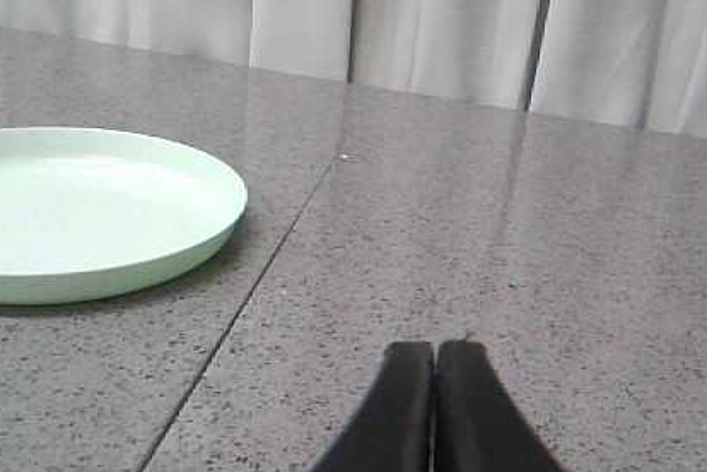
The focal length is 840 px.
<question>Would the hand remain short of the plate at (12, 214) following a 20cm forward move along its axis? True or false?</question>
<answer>True</answer>
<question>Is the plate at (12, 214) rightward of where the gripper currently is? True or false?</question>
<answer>False</answer>
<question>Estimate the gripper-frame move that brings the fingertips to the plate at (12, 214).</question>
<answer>Left by 21.4cm, down by 9.5cm, forward by 29.7cm</answer>
